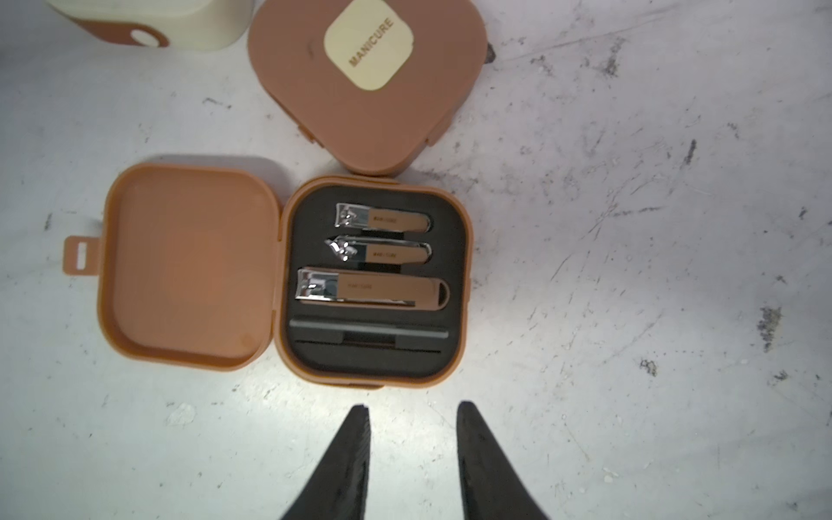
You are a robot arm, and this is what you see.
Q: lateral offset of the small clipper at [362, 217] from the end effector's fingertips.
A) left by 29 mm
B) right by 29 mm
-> A
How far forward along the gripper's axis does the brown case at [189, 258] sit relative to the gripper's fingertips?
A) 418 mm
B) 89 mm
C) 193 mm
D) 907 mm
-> B
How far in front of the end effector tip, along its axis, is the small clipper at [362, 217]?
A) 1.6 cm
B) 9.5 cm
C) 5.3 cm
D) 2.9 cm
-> B
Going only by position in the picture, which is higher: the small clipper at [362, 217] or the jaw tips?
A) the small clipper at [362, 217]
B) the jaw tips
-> A
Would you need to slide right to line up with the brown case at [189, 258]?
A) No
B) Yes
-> A
